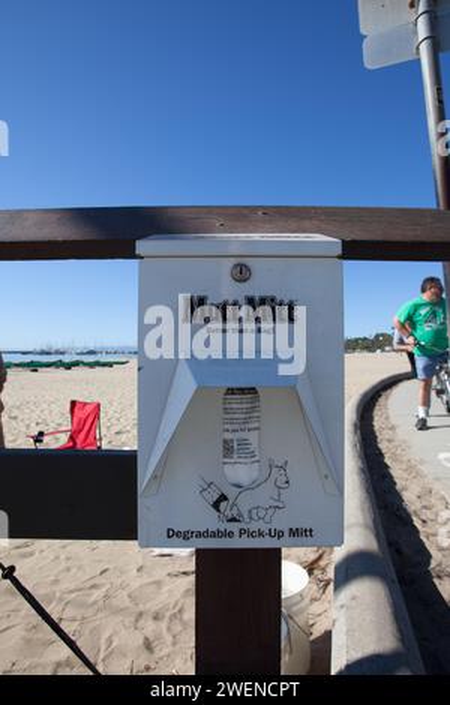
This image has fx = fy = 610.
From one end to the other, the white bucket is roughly 0.33 metres.
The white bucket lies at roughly 1.79 metres from the camera.
